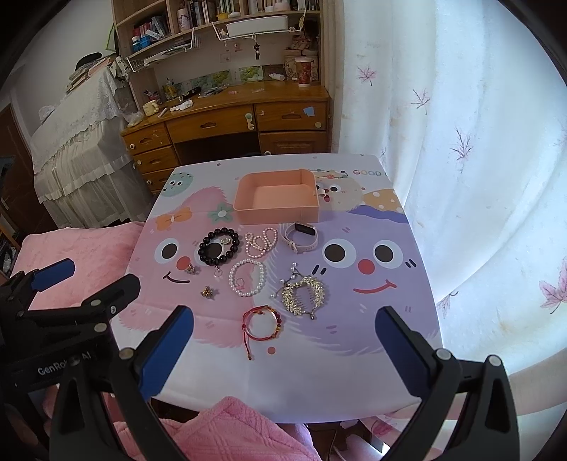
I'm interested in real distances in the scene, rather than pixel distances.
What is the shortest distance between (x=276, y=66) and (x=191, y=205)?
1.17 meters

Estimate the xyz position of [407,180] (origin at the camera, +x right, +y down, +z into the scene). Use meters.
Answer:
(0.293, -0.152, 0.442)

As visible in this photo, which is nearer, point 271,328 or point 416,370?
point 416,370

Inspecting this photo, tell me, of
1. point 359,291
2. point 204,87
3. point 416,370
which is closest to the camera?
point 416,370

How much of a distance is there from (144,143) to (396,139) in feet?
4.11

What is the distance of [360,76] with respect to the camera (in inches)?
17.92

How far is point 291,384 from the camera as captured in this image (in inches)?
11.01

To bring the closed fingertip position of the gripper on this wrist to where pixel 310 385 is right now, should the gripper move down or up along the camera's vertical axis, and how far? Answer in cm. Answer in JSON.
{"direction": "down", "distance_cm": 17.7}

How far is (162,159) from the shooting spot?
1.07 meters

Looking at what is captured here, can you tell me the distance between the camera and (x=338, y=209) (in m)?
0.47

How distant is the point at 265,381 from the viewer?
28.4 cm

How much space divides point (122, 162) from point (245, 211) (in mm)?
1233

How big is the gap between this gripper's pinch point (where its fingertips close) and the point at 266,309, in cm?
23.8

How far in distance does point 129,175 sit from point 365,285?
1500mm

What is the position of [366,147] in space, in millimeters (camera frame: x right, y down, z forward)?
(271, -318, 629)

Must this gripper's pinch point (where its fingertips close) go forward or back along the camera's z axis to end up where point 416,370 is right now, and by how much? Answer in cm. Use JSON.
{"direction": "back", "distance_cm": 6.4}

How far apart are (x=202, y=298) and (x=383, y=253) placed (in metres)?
0.36

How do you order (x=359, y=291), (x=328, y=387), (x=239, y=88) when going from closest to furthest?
1. (x=328, y=387)
2. (x=359, y=291)
3. (x=239, y=88)

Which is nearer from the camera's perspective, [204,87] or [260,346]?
[260,346]

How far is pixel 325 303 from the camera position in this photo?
352 millimetres

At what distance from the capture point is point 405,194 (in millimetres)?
453

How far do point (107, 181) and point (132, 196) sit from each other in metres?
0.22

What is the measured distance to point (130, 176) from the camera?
1130 millimetres

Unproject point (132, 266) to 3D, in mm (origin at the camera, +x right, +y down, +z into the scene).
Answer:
(-362, 53, 423)

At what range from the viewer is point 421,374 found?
6.1cm

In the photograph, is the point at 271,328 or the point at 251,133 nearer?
the point at 271,328

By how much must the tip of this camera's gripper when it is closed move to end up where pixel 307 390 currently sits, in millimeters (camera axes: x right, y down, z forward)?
(33, 183, 142)
